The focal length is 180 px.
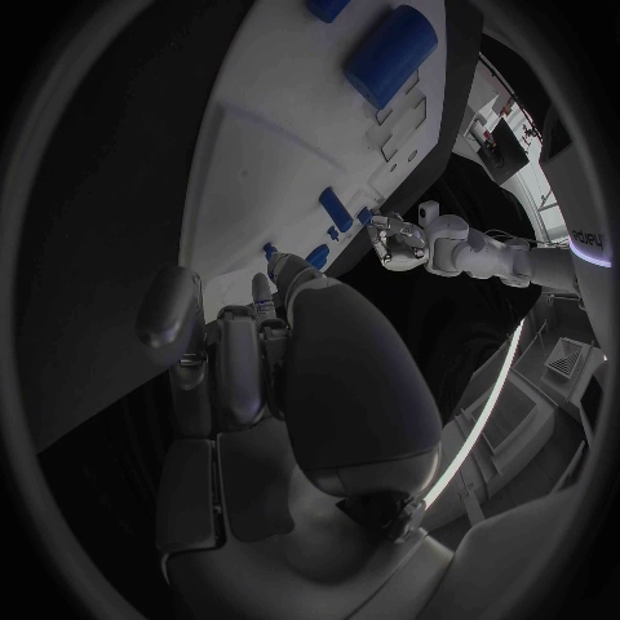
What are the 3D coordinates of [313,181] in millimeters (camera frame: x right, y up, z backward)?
(6, 89, -134)

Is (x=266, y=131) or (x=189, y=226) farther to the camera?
(x=189, y=226)

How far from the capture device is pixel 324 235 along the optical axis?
0.928 feet

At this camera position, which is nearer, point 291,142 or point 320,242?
point 291,142

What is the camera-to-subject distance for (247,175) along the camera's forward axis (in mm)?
89

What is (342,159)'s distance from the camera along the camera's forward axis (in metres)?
0.15

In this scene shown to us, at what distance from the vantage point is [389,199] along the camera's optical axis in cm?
35.4

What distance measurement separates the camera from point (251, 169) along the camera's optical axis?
88 millimetres

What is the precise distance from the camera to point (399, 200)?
1.375 ft

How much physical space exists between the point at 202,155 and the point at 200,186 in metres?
0.01

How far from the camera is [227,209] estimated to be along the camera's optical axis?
9.9 centimetres

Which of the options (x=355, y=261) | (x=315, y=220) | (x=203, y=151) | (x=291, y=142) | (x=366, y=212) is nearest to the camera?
(x=203, y=151)

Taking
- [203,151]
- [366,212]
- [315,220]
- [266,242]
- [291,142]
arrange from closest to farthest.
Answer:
[203,151]
[291,142]
[266,242]
[315,220]
[366,212]

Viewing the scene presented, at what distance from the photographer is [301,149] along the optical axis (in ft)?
0.33

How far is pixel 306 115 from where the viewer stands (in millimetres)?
90

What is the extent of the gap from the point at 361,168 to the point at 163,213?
0.21 meters

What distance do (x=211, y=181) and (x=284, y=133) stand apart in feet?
0.16

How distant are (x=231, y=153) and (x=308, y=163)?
0.06m

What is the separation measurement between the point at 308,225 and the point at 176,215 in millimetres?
134

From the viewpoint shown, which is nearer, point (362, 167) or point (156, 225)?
point (156, 225)

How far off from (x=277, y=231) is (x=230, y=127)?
9.8 centimetres

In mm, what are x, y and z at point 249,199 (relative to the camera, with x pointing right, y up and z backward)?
(-38, 60, -106)

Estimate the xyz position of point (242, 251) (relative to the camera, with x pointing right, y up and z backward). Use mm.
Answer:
(-56, 41, -143)
